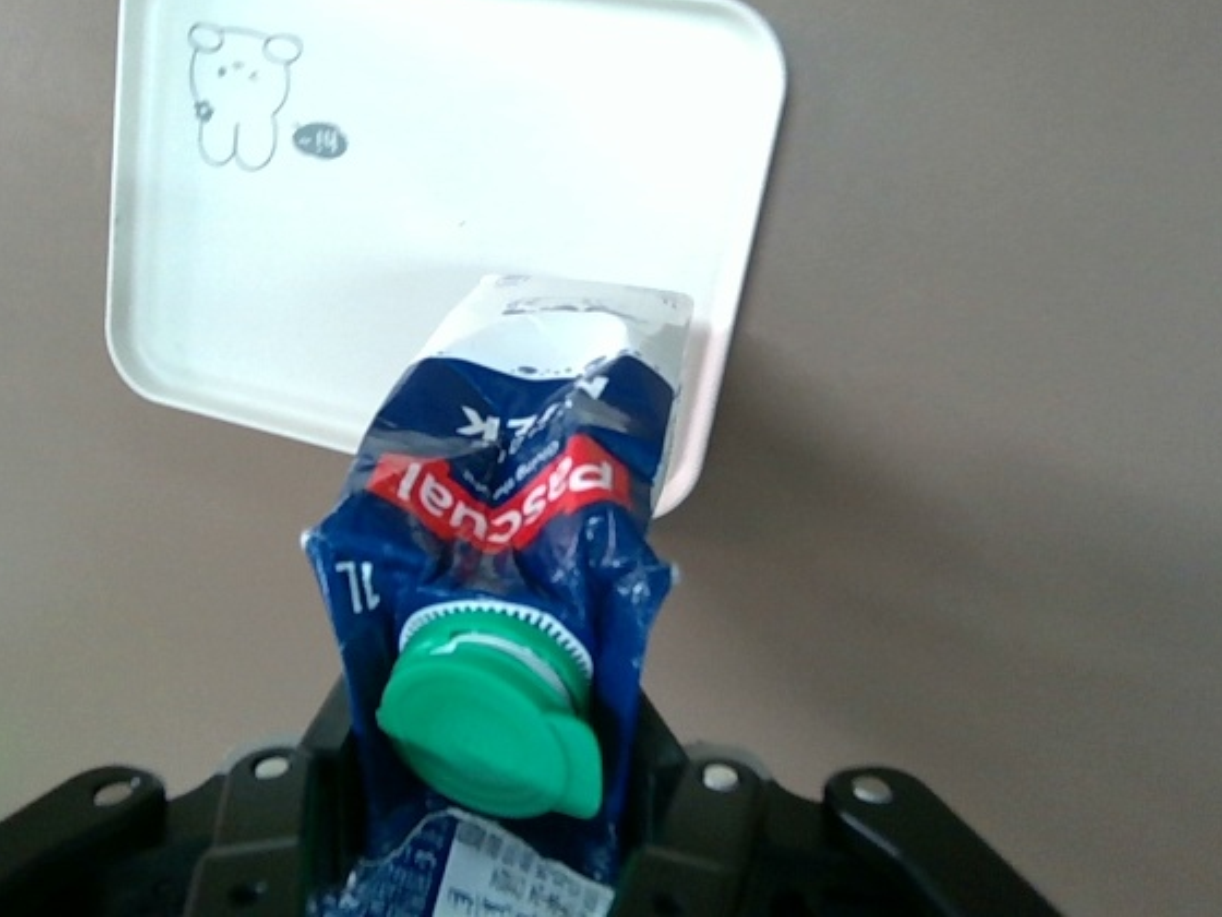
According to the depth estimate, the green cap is 12 cm from the camera.
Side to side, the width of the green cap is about 3 cm.
